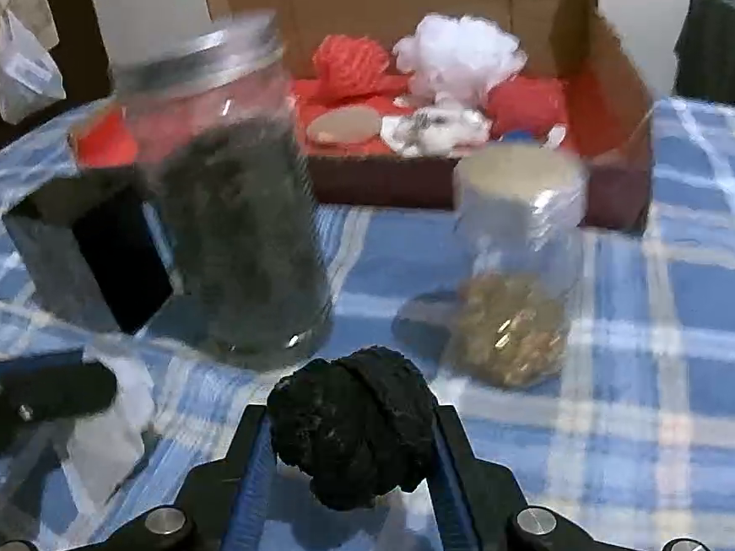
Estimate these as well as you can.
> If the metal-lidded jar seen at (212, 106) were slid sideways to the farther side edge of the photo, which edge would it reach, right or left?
right
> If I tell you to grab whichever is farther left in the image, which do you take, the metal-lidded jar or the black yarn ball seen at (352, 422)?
the metal-lidded jar
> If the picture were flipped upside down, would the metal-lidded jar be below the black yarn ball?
yes
